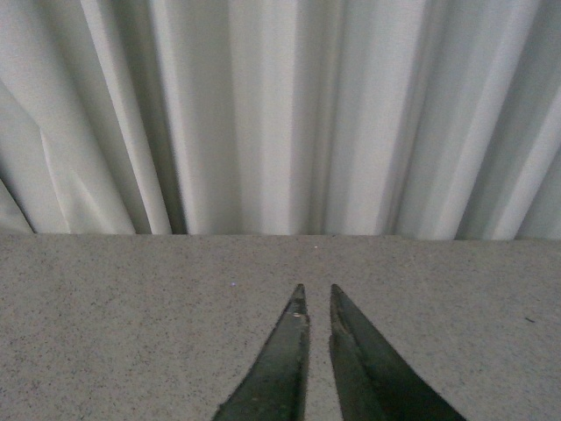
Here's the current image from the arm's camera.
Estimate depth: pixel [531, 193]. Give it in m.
0.506 m

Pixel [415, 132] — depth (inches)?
19.7 in

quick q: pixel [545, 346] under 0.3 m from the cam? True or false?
false

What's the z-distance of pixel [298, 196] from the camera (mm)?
522 mm

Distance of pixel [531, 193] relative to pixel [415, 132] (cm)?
19.4 cm

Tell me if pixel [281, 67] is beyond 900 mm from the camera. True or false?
false

